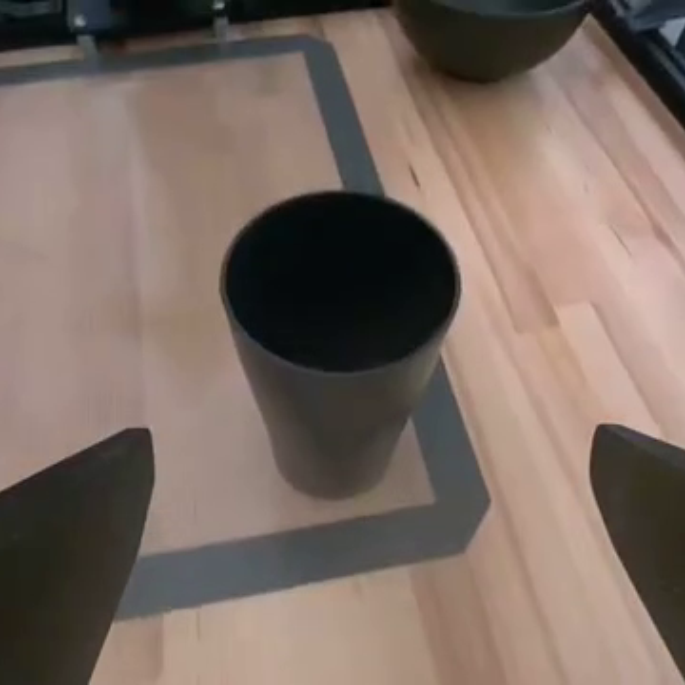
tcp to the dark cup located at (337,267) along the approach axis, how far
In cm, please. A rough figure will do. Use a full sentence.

Along the gripper's pointing direction, the dark cup located at (337,267) lies ahead of the fingertips by 14 cm.

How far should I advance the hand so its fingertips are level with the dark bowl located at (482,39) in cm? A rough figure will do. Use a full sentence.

Moving straight along its axis, the tool tip reaches the level of the dark bowl after 35 cm.

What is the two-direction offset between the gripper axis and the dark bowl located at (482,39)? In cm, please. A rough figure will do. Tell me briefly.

It's 10 cm right and 10 cm up.

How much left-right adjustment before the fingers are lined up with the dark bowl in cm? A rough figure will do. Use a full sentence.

The left/right displacement of the dark bowl relative to the tool tip is 10 cm right.

